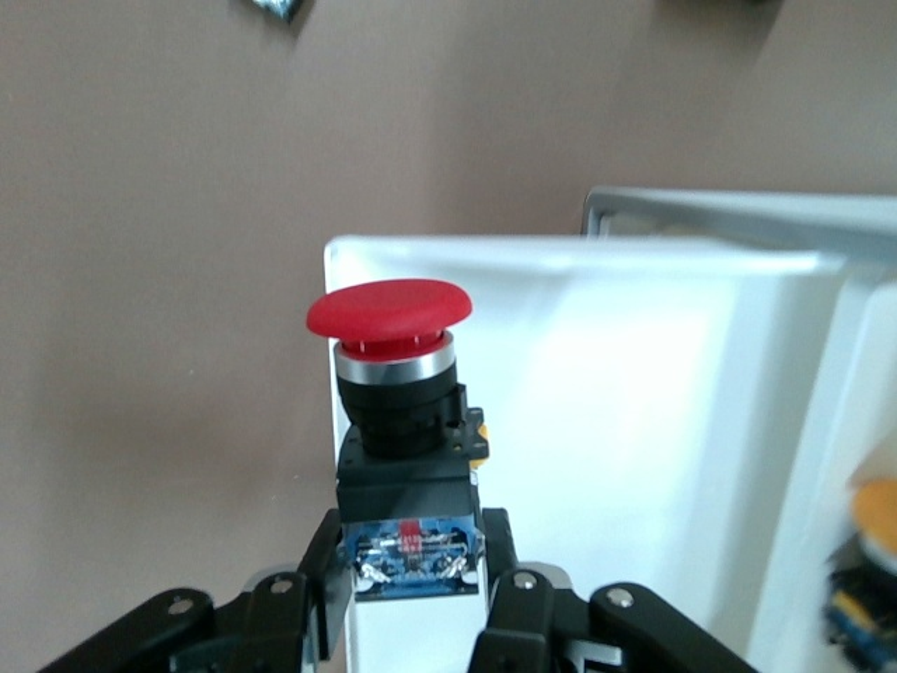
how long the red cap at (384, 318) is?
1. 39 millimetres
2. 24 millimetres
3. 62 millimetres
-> 1. 39 millimetres
